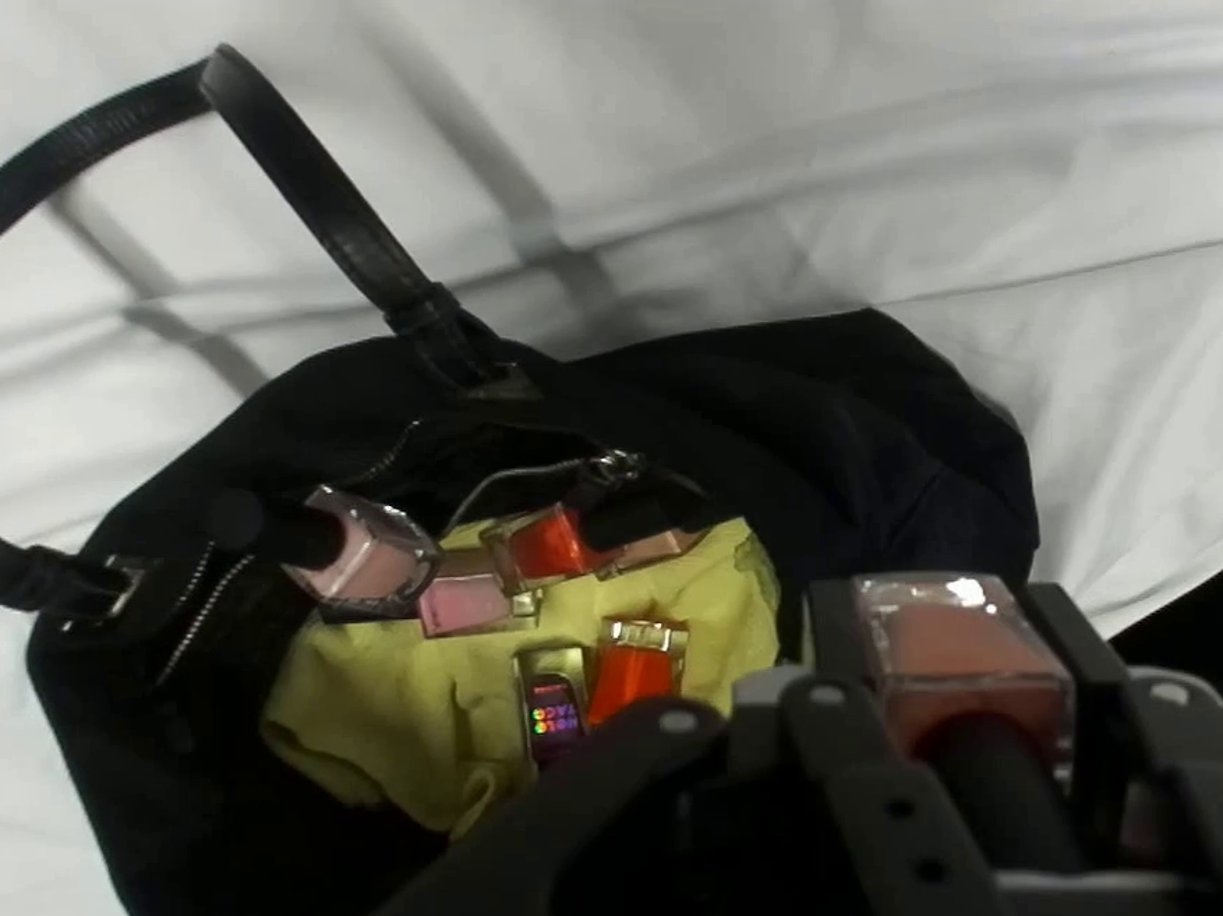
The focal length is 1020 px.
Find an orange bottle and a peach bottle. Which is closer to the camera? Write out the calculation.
Orange bottle: pixel (639, 674), depth ≈ 40.2 cm
Peach bottle: pixel (968, 669), depth ≈ 14.2 cm
Depths: 14.2 < 40.2
Answer: peach bottle
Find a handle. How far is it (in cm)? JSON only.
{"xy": [318, 184], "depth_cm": 24.4}
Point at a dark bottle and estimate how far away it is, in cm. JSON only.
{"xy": [555, 706], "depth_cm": 40.9}
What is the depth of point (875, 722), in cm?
12.3
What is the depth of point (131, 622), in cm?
29.9
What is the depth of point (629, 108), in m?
0.357
